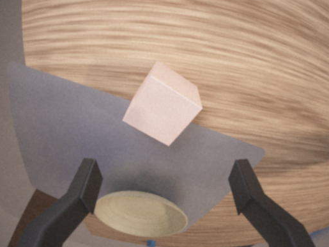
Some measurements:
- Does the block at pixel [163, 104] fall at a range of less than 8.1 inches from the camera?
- Yes.
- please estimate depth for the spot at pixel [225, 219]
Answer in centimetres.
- The spot at pixel [225, 219] sits about 35.3 centimetres away.
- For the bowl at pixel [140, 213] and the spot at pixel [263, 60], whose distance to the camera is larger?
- It would be the bowl at pixel [140, 213].
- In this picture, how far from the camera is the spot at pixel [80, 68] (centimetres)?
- About 18.1 centimetres from the camera.
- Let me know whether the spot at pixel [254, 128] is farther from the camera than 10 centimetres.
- Yes.
